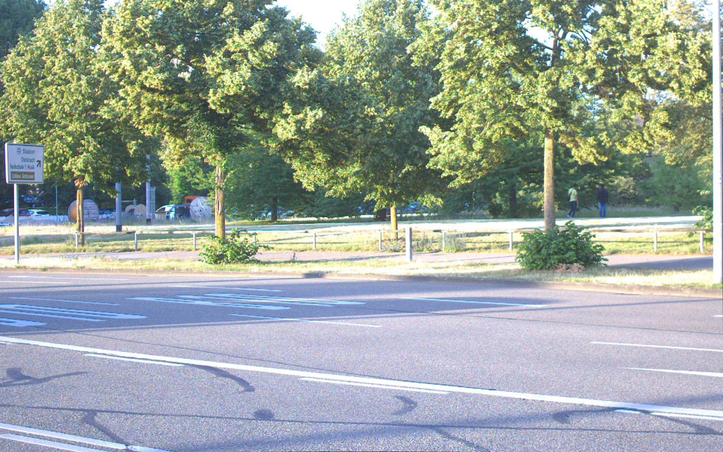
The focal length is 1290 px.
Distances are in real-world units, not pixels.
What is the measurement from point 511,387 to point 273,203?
6925 centimetres

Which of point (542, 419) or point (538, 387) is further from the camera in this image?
point (538, 387)

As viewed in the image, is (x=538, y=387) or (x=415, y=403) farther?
(x=538, y=387)

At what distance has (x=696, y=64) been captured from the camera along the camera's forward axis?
86.3 ft

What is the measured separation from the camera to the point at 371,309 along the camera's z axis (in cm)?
1965

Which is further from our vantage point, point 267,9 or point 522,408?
point 267,9

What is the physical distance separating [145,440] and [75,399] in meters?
1.97

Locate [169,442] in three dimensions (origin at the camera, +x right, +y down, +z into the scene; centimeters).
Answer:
(-121, 140, 825)

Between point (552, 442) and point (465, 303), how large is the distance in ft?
42.0

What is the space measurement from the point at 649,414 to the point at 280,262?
25609 millimetres

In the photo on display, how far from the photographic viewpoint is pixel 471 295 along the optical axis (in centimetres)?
2270

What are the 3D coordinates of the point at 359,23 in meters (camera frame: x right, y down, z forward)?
(0.02, -6.31, 41.49)

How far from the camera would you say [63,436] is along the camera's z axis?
8.43 meters

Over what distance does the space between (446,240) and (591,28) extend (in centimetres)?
1621

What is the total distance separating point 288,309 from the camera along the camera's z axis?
19.7 m

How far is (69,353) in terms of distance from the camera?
44.0 feet

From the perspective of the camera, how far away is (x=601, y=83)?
26723 mm

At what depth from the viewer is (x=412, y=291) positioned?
23753 millimetres

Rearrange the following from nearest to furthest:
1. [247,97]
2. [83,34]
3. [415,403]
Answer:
[415,403] → [247,97] → [83,34]

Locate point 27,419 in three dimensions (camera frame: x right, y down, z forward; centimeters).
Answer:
(-238, 141, 928)

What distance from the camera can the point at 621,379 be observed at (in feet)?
37.7

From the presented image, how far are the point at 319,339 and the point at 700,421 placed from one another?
629cm

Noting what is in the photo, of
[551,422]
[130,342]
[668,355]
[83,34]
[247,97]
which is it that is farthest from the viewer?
[83,34]
